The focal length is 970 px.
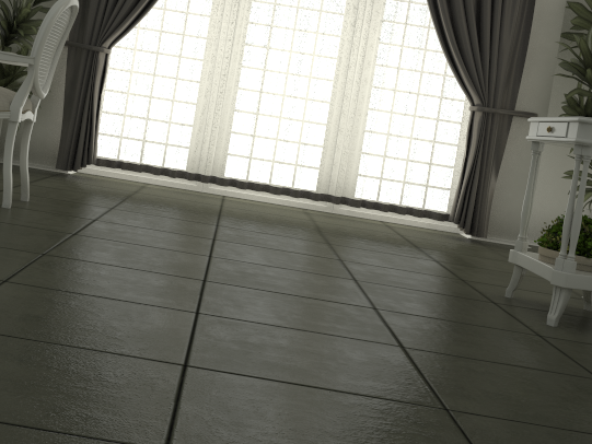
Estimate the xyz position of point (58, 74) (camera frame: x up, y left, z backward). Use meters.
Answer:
(1.08, 1.75, -6.94)

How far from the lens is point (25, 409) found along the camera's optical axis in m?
1.78

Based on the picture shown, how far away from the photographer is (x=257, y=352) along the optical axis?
8.36 feet

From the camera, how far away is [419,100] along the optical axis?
278 inches

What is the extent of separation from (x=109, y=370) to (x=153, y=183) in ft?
17.2

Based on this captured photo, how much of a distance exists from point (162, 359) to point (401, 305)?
61.1 inches

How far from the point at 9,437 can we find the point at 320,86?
5612mm

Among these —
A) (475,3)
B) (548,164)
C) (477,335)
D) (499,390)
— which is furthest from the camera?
(548,164)

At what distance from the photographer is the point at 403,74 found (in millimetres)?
7057

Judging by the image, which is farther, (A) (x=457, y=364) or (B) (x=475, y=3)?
(B) (x=475, y=3)

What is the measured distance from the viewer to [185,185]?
7.32m

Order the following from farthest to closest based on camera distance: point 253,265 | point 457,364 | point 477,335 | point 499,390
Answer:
point 253,265 > point 477,335 > point 457,364 > point 499,390

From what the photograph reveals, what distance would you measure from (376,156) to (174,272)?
3.74 metres

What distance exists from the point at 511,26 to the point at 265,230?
2.59 metres

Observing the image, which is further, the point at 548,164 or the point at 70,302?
the point at 548,164

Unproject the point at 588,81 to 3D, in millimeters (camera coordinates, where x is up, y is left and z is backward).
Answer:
(961, -1978, -6711)

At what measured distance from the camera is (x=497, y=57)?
22.4 ft

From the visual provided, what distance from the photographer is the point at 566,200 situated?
7553 millimetres

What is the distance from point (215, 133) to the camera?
22.8 ft

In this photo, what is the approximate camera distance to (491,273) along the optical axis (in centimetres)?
522

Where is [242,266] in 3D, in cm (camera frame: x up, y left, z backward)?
(-18, 22, -398)

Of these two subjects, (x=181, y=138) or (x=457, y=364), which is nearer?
(x=457, y=364)

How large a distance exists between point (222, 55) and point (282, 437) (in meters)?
5.33
